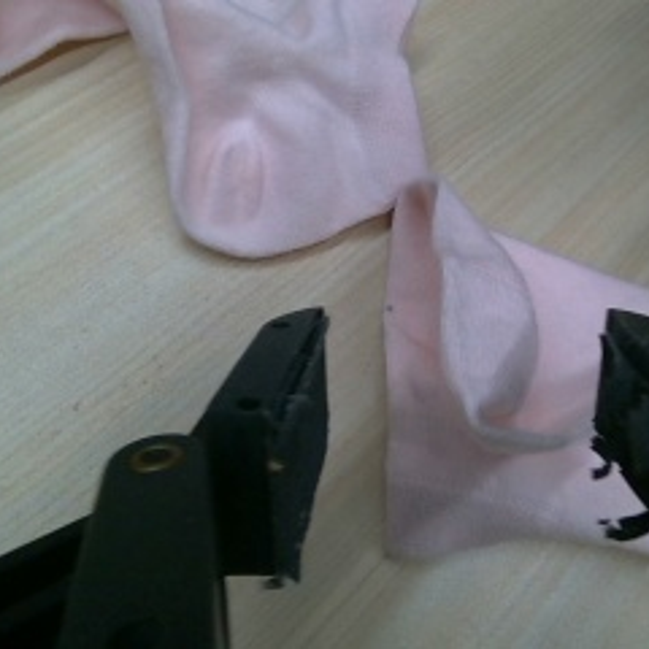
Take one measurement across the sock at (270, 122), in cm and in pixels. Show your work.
Real size ≈ 6.5 cm
Edges: (163, 130), (414, 113)
Apparent size = √((414 − 163)² + (130 − 113)²) = 252 px
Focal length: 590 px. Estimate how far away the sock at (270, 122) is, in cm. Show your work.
Distance = focal length × real size ÷ apparent size = 590 × 6.5 ÷ 252 = 15.2 cm
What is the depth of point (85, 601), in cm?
5.1
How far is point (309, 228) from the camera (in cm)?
15.6
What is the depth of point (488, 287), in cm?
12.1
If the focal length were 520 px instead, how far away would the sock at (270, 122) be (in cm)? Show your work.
Distance = focal length × real size ÷ apparent size = 520 × 6.5 ÷ 252 = 13.4 cm
